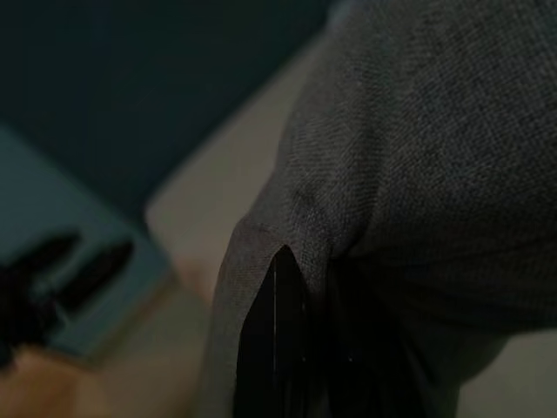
Query: Along the camera's optical axis, how much farther is point (305, 141) than the bunched grey weave near (417, 157) (millimetres)? Reply in plain English.
Result: The additional distance from the camera to point (305, 141), beyond the bunched grey weave near (417, 157), is 25 mm.
Query: How long would a straight line from point (446, 68) to the bunched grey weave near (417, 157) be (millimetres)? Reply in plain English.
Result: The actual distance between point (446, 68) and the bunched grey weave near (417, 157) is close to 17 mm.
Query: Between point (493, 84) and point (462, 267), which is at greater depth? Reply in plain English.
Result: As for point (493, 84) and point (462, 267), the farther away is point (462, 267).
Query: Please estimate how far point (305, 141) lies from point (456, 111). Use millimetres. Reply in plain English.
Result: Going straight from point (305, 141) to point (456, 111) covers 41 mm.
Query: Tell me the distance from the viewpoint to point (327, 390). Use millimetres. Reply in plain English.
Result: From the lens, point (327, 390) is about 72 mm away.
Query: Let me check the distance from point (440, 165) to point (462, 267). Use millimetres. Reply in plain English.
Result: From point (440, 165) to point (462, 267) it is 29 mm.
Query: What's the depth to point (440, 165) (millimetres)? Reply in plain English.
Result: The photo places point (440, 165) at a depth of 68 mm.
